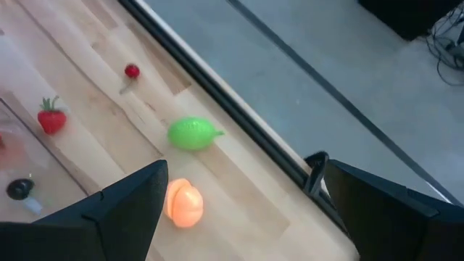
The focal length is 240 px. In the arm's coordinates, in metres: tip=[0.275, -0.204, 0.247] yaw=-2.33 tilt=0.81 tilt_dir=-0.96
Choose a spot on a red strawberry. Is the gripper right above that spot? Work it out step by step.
Red strawberry: pixel (51, 116)
Where the gripper would land: (202, 214)
Error right in the image ≈ -0.213 m
Error up in the image ≈ 0.119 m
Image right, in the arm's axes = (cos(yaw), sin(yaw)) = (cos(-2.33), sin(-2.33)) = (-0.688, -0.725)
Image up, in the arm's axes = (-sin(yaw), cos(yaw)) = (0.725, -0.688)
Move = error right × image right + error up × image up = -0.213 × (-0.688, -0.725) + 0.119 × (0.725, -0.688) = (0.233, 0.073) m
Target = tip + move = (0.275, -0.204) + (0.233, 0.073) = (0.508, -0.131) m
Distance to move = √(0.233² + 0.073²) = 0.244 m
Lined up (within 0.02 m)? 0.244 ≥ 0.02, so no
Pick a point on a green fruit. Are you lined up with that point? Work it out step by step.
Green fruit: pixel (192, 133)
Where the gripper would land: (202, 214)
Error right in the image ≈ -0.023 m
Error up in the image ≈ 0.108 m
Image right, in the arm's axes = (cos(yaw), sin(yaw)) = (cos(-2.33), sin(-2.33)) = (-0.688, -0.725)
Image up, in the arm's axes = (-sin(yaw), cos(yaw)) = (0.725, -0.688)
Move = error right × image right + error up × image up = -0.023 × (-0.688, -0.725) + 0.108 × (0.725, -0.688) = (0.094, -0.058) m
Target = tip + move = (0.275, -0.204) + (0.094, -0.058) = (0.369, -0.262) m
Distance to move = √(0.094² + (-0.058)²) = 0.110 m
Lined up (within 0.02 m)? 0.110 ≥ 0.02, so no
